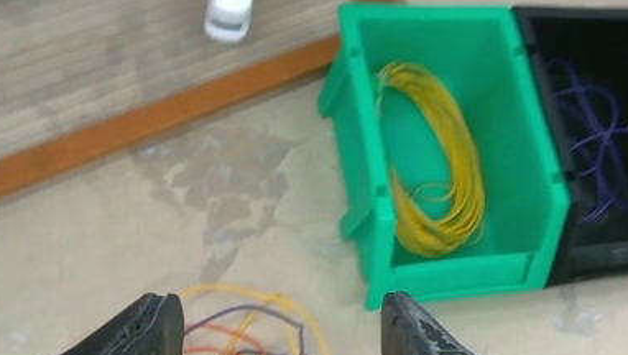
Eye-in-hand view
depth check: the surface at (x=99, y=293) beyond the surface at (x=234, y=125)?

No.

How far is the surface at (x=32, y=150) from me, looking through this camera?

Approximately 0.415 m.

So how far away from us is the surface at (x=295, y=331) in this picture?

Approximately 0.432 m.

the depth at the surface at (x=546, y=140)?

Approximately 0.433 m.

